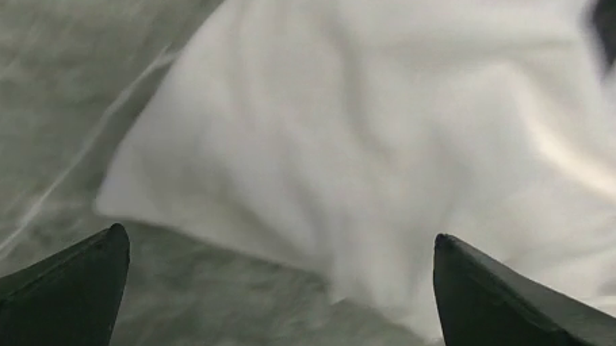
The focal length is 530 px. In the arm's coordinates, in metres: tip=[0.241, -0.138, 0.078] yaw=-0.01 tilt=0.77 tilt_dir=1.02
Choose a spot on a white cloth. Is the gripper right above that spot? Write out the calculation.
White cloth: pixel (393, 88)
Spot straight below the gripper: (208, 187)
Error right in the image ≈ 0.067 m
Error up in the image ≈ 0.039 m
Image right, in the arm's axes = (cos(yaw), sin(yaw)) = (cos(-0.01), sin(-0.01)) = (1.000, -0.010)
Image up, in the arm's axes = (-sin(yaw), cos(yaw)) = (0.010, 1.000)
Move = error right · image right + error up · image up = 0.067 · (1.000, -0.010) + 0.039 · (0.010, 1.000) = (0.067, 0.038) m
New position = tip + move = (0.241, -0.138) + (0.067, 0.038) = (0.308, -0.100) m
Distance to move = √(0.067² + 0.038²) = 0.077 m
Lined up (within 0.02 m)? 0.077 ≥ 0.02, so no
